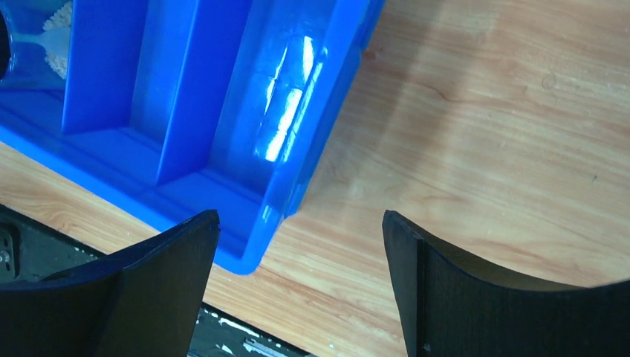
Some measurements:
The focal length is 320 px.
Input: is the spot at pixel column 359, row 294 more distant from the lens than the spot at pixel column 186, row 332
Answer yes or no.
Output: yes
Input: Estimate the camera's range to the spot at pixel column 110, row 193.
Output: 19.6 centimetres
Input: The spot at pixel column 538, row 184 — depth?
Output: 20.3 centimetres
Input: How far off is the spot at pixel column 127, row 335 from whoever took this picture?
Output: 7.8 centimetres
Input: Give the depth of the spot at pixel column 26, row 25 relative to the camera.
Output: 22.4 centimetres
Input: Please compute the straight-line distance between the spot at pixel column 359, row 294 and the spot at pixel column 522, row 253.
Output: 12.4 centimetres
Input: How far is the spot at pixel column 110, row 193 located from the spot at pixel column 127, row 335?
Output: 14.5 centimetres
